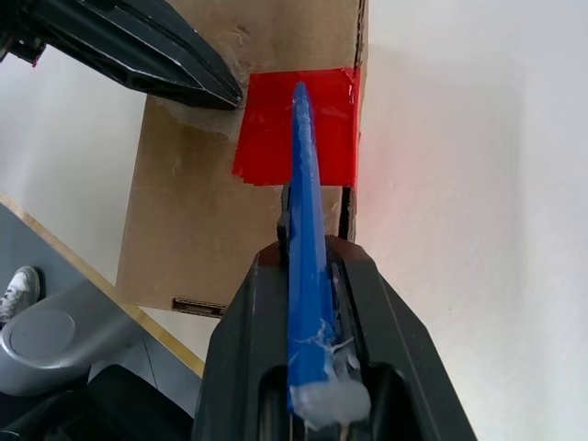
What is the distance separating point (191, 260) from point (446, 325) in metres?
0.126

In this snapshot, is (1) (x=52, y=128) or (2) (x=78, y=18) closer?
(2) (x=78, y=18)

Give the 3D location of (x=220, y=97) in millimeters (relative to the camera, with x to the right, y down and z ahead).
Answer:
(-27, -49, 144)

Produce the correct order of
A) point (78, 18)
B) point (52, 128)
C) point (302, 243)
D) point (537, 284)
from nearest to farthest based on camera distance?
point (302, 243) → point (78, 18) → point (537, 284) → point (52, 128)

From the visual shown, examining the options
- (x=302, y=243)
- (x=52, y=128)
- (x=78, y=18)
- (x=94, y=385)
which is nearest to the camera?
(x=302, y=243)

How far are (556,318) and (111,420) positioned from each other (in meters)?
0.368

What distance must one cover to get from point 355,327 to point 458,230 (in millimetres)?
140

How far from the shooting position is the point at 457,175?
0.606 ft

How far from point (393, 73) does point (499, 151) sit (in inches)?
2.77

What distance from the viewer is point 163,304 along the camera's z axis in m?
0.144

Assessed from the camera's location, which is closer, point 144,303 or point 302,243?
point 302,243

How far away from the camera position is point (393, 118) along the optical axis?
19.7 centimetres

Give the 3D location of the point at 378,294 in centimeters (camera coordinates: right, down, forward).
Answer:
(1.7, 1.4, 6.7)

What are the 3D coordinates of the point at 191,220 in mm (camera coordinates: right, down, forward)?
(-40, 0, 148)

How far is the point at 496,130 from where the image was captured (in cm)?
18.3

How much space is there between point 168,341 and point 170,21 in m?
0.166

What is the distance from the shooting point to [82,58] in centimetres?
13.2

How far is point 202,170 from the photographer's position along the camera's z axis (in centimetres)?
15.0

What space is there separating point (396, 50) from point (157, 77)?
13.7 cm

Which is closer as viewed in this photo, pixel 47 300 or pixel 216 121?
pixel 216 121

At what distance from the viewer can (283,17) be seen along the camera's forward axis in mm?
151

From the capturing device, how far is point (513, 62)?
18.7 centimetres

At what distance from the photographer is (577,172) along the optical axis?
0.563 feet
